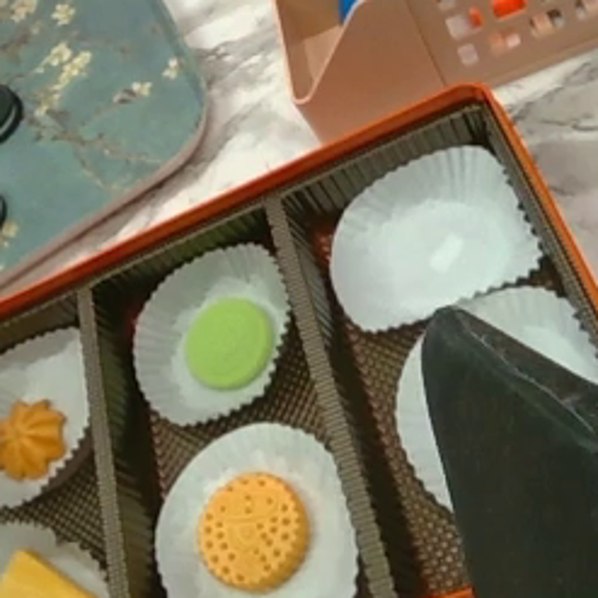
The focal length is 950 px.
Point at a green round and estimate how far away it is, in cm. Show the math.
Location: (231, 337)
Edges: (228, 299), (228, 388)
Size in pixels = 388 − 299 = 89 px
Physical size ≈ 4.3 cm
Distance from the camera = focal length × physical size / size in pixels = 950 × 4.3 / 89 = 45.9 cm
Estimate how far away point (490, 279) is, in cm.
40.7
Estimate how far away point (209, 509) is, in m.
0.41
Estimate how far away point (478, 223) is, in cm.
42.5
